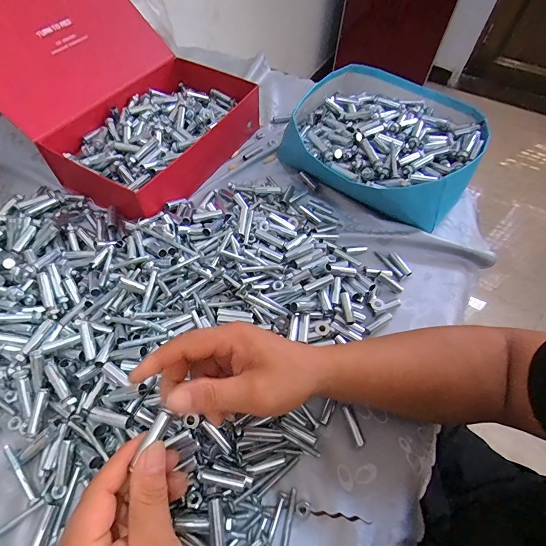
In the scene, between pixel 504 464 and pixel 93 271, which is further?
pixel 504 464

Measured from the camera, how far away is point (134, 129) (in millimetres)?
492

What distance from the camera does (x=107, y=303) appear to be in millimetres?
353

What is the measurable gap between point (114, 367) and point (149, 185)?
0.764ft

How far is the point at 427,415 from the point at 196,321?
0.253 meters

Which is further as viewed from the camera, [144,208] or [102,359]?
[144,208]

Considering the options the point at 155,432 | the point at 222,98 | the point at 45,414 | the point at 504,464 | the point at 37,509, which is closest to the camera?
the point at 155,432

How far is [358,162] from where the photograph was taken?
443 millimetres

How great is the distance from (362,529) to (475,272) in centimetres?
35.8

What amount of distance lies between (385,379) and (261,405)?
4.88 inches

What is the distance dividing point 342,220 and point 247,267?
0.190 m

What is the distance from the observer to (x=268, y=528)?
0.290 meters

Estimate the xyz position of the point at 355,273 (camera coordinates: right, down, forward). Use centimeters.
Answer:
(10.5, 0.1, 41.6)

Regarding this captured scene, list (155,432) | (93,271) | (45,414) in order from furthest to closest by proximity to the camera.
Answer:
(93,271), (45,414), (155,432)

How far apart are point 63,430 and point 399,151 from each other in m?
0.520

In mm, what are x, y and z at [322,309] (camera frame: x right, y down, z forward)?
(61, 45, 396)

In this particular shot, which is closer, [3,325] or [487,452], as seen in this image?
[3,325]

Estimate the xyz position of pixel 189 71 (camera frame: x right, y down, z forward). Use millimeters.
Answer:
(-151, -364, 589)

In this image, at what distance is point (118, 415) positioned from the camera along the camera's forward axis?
0.288m

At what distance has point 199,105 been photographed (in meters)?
0.548

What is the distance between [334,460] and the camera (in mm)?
324

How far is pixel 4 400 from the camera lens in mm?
333

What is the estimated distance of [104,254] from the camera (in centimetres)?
39.5
